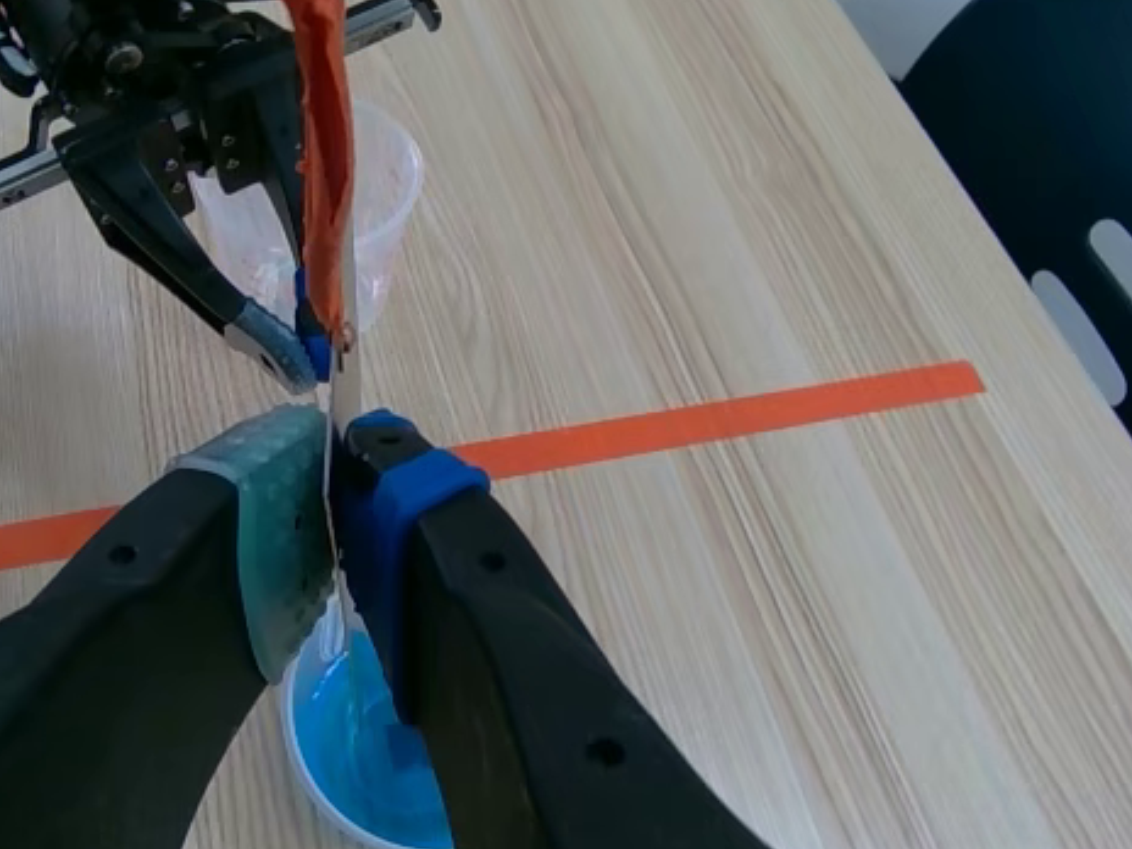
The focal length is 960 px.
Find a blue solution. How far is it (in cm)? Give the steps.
Pixel: (367, 759)
Endpoints: (322, 673), (410, 844)
Span in pixels = √((410 - 322)² + (844 - 673)²) = 192 px
True span ≈ 6.8 cm
Depth = focal length × true span / span in pixels = 960 × 6.8 / 192 = 34.0 cm
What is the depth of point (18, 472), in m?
0.406
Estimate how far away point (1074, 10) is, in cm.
61.7
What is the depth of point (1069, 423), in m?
0.474
